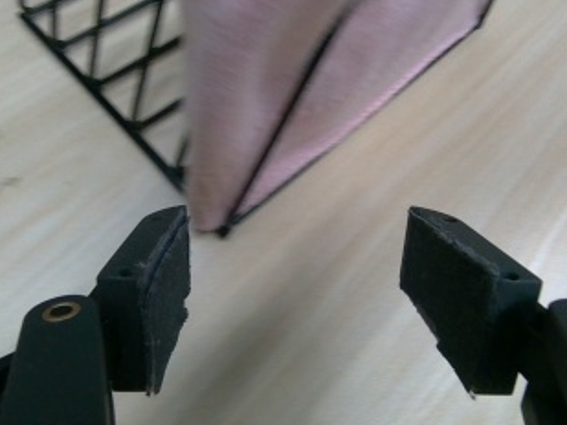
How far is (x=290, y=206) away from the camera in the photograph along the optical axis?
0.175 meters

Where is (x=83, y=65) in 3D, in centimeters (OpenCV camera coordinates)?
(-10.0, -7.4, 19.4)

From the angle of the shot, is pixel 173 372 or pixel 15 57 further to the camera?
pixel 15 57

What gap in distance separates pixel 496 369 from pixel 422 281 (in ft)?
0.083

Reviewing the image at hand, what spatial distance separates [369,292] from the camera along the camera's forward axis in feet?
0.536

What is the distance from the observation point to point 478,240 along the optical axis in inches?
3.38

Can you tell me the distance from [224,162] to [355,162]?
7.6 cm

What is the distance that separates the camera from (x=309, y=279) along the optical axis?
16.3 centimetres

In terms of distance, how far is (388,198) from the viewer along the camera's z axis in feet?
0.594

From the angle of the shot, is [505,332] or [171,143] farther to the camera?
[171,143]

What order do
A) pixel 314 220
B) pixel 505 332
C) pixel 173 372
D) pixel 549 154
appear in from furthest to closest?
pixel 549 154 > pixel 314 220 > pixel 173 372 > pixel 505 332

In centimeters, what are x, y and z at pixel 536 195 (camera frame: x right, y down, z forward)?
(11.7, -0.8, 19.0)

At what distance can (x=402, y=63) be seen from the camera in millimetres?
193

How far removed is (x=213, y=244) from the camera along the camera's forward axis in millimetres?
164

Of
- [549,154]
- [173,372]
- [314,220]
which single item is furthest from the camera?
[549,154]

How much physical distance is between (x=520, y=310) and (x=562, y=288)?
0.125 metres

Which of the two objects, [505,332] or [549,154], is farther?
[549,154]

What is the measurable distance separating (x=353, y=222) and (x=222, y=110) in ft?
0.272

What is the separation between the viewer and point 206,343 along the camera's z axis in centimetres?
14.9

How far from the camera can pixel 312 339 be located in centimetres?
15.4

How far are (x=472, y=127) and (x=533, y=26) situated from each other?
89 millimetres

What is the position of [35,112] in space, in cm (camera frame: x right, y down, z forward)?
(-11.6, -4.7, 17.9)

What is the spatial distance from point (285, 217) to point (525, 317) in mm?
109
